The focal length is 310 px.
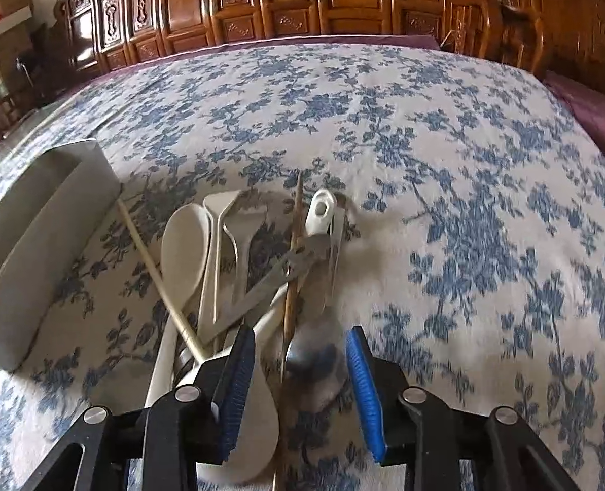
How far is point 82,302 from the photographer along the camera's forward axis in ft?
0.59

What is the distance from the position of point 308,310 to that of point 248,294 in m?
0.03

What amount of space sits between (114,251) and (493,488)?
0.25 m

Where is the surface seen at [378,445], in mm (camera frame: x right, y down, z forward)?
(19, 50, 64)

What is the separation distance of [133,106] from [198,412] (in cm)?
49.6

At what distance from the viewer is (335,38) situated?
0.90m

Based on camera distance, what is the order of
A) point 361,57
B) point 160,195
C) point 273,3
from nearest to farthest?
point 160,195 < point 361,57 < point 273,3

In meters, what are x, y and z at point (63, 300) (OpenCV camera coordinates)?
(-0.180, 0.039, 0.182)

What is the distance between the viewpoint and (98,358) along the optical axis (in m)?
0.15

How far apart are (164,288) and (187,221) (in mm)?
46

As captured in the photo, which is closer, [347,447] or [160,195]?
[347,447]

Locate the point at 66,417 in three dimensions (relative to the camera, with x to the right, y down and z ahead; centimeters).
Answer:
(-14.2, 10.2, 12.6)

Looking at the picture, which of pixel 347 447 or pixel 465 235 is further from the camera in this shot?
pixel 465 235

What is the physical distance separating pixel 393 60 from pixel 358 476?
1.658ft

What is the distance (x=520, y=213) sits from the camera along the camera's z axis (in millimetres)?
190

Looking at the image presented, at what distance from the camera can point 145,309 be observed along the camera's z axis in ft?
0.56

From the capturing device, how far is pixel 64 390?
13.7 centimetres

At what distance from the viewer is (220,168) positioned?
254 millimetres

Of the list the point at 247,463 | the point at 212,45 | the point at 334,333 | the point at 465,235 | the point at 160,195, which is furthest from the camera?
the point at 212,45

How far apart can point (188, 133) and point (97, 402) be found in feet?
0.90

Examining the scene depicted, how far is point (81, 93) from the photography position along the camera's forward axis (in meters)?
0.59

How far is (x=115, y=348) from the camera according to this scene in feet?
0.51
